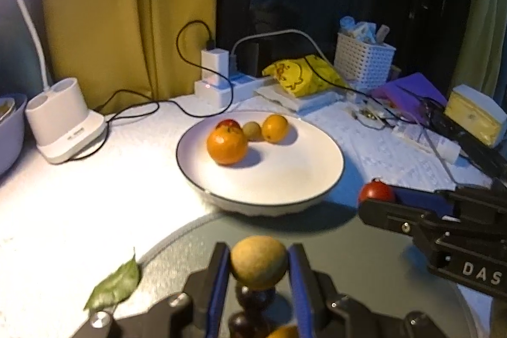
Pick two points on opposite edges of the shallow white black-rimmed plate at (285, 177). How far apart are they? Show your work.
Actual size: about 16.8 cm
Edge pixels: (177, 161), (344, 165)
Apparent size = sqrt((344 - 177)^2 + (165 - 161)^2) = 167 px
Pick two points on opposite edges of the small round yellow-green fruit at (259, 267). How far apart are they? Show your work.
Actual size: about 2.5 cm
Edge pixels: (259, 235), (259, 290)
Apparent size = 290 - 235 = 55 px
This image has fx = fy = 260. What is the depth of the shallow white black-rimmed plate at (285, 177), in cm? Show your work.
Depth = focal length * actual size / apparent size = 260 * 16.8 / 167 = 26.2 cm
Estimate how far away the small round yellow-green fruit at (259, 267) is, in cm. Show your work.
Depth = focal length * actual size / apparent size = 260 * 2.5 / 55 = 11.8 cm
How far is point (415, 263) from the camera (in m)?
0.210
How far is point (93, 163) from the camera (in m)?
0.277
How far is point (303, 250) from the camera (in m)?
0.114
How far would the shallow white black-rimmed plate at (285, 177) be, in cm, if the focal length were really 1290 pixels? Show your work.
Depth = focal length * actual size / apparent size = 1290 * 16.8 / 167 = 129.8 cm
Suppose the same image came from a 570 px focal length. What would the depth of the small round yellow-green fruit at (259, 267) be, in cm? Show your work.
Depth = focal length * actual size / apparent size = 570 * 2.5 / 55 = 25.9 cm
